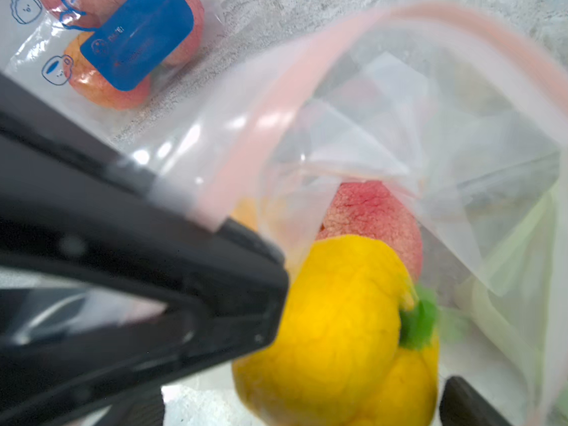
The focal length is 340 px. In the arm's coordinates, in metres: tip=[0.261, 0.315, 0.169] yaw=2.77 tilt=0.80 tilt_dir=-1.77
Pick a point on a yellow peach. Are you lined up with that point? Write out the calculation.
Yellow peach: pixel (334, 350)
Where the gripper would land, going straight down: (306, 396)
Gap right in the image ≈ 0.010 m
Gap up in the image ≈ 0.013 m
Image right, in the arm's axes = (cos(yaw), sin(yaw)) = (cos(2.77), sin(2.77)) = (-0.932, 0.363)
Image up, in the arm's axes = (-sin(yaw), cos(yaw)) = (-0.363, -0.932)
Move = gap right × image right + gap up × image up = 0.010 × (-0.932, 0.363) + 0.013 × (-0.363, -0.932) = (-0.014, -0.008) m
Target = tip + move = (0.261, 0.315) + (-0.014, -0.008) = (0.247, 0.307) m
Length of the move = √((-0.014)² + (-0.008)²) = 0.016 m
Lined up (within 0.02 m)? 0.016 < 0.02, so yes
